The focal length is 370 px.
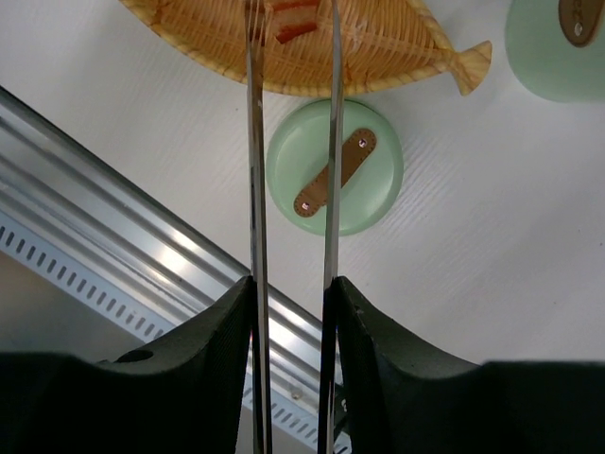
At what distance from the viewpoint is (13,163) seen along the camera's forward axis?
0.32 metres

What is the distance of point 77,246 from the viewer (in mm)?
343

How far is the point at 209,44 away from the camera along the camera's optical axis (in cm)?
25.5

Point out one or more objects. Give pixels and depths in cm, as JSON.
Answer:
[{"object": "orange leaf-shaped dish", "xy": [378, 57], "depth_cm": 25.1}, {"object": "round green lid", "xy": [378, 180], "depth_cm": 28.0}]

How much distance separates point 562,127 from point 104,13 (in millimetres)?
354

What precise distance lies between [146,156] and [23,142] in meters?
0.11

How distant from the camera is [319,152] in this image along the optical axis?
0.28 meters

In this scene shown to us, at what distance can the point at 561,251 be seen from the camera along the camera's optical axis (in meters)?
0.31

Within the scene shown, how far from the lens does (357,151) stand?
0.876 ft

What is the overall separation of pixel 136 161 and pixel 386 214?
0.21 metres

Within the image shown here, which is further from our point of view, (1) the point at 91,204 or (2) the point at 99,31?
(1) the point at 91,204

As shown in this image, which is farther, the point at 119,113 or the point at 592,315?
the point at 592,315

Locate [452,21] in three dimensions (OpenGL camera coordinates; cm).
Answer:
(10.5, 14.7, -25.7)

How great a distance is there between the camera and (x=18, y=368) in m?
0.03

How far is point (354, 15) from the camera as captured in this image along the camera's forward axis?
25.2 cm

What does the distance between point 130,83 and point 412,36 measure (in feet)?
0.70

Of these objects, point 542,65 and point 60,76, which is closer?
point 542,65

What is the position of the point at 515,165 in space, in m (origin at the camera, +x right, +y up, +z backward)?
(0.168, 0.051, -0.290)
